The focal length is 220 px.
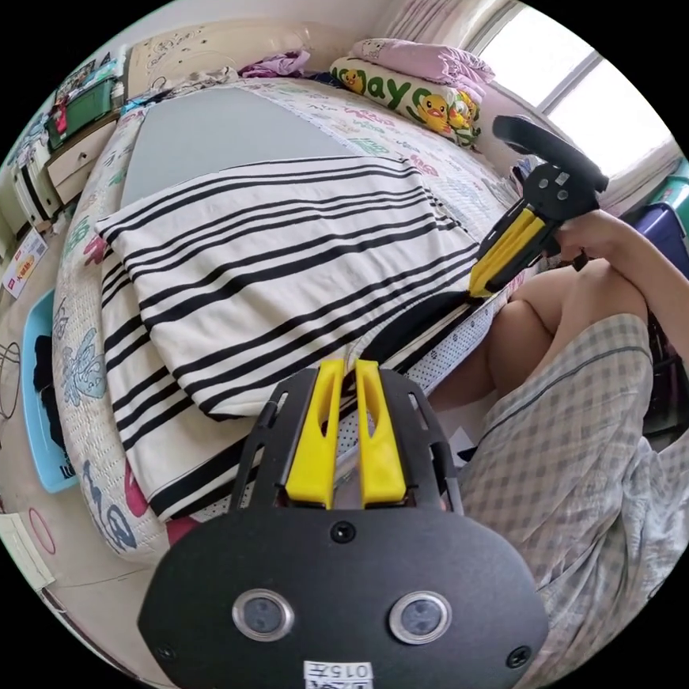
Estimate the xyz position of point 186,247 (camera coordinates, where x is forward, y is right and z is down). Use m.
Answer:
(0.191, -0.169, -0.105)

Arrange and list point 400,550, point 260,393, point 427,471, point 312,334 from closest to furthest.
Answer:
point 400,550 < point 427,471 < point 260,393 < point 312,334

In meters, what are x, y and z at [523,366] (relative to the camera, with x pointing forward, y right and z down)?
(0.302, 0.303, 0.033)

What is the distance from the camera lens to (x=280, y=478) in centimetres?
6.1

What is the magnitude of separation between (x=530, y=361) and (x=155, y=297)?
1.687 feet

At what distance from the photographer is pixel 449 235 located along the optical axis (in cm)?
38.0

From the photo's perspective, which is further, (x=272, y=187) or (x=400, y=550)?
(x=272, y=187)

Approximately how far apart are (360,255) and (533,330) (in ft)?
1.047

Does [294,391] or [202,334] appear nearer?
[294,391]

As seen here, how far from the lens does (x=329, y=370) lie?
0.374ft

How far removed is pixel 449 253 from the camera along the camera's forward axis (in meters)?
0.344

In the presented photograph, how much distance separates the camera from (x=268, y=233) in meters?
0.235

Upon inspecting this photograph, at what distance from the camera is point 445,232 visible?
1.242 feet

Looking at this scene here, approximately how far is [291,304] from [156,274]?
148mm

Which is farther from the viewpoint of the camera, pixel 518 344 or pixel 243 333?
pixel 518 344

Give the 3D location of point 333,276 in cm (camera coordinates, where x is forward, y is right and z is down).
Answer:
(24.3, -1.2, -7.6)

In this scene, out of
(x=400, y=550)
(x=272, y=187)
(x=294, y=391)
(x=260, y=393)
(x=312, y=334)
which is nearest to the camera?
(x=400, y=550)

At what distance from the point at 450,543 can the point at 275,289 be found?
224 millimetres

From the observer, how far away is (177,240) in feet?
0.621

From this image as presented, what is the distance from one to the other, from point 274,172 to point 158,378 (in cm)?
33.0

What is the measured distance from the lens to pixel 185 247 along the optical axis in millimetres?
191

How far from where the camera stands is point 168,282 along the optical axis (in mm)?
174

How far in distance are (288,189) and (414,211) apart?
22.8 centimetres
